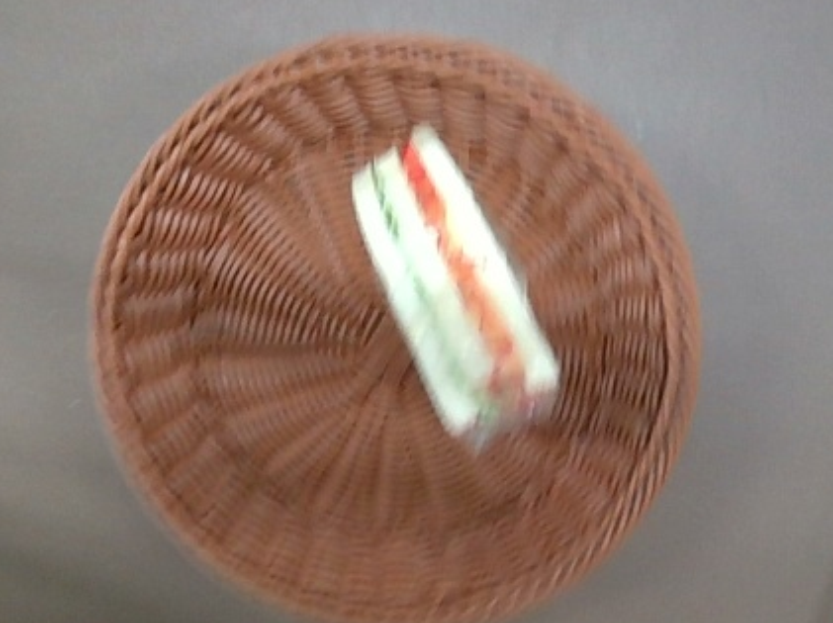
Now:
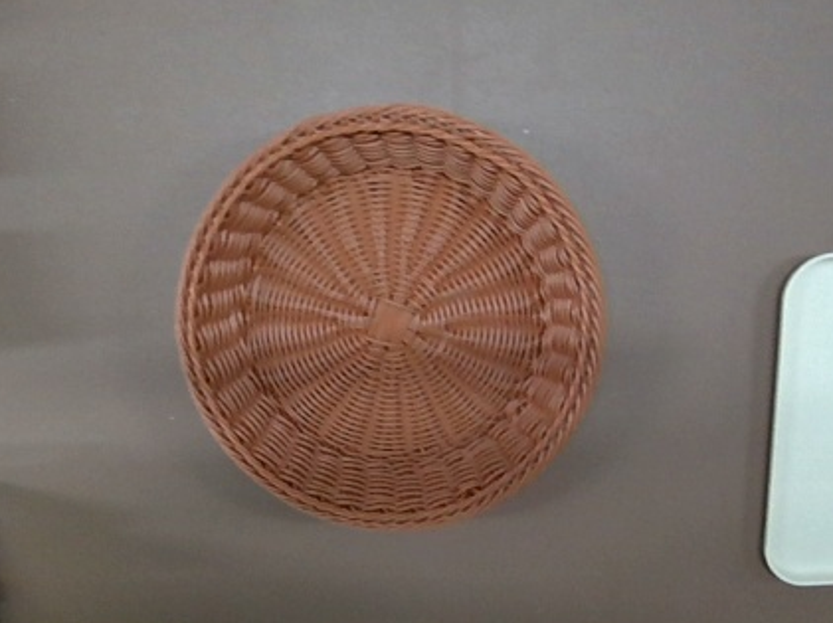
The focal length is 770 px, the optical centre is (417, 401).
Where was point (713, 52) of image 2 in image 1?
out of view
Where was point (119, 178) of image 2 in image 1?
[64, 63]
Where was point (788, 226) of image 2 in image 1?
out of view
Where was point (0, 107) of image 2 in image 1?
out of view
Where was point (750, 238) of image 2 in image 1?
out of view
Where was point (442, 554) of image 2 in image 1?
out of view
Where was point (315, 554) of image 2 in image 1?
[228, 617]
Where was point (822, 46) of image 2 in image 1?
out of view
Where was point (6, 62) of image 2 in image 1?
out of view
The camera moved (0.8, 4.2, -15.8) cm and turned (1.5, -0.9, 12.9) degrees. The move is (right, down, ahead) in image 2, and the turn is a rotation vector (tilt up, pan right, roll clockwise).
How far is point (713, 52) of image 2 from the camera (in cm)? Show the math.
Same point in image 1: out of view, so can't triangulate
Depth ~ 52.9 cm
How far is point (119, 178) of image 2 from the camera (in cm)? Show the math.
Same point in image 1: (64, 63)
Lens distortion: small
Corrected for the turn = (64, 63) rotated by (-1.5, 0.9, -12.9) degrees = (19, 173)
Shift in x = 19 - 119 = -100 px
Pixels from centre = 19 - 417 = -398 px
Depth = (focal length * move right - pixels from centre * move ahead) / shift = (770 * 0.8 - (-398) * (-15.8)) / (-100) = (616 - 6288.4) / (-100) = -5672.4 / (-100) = 56.7 cm
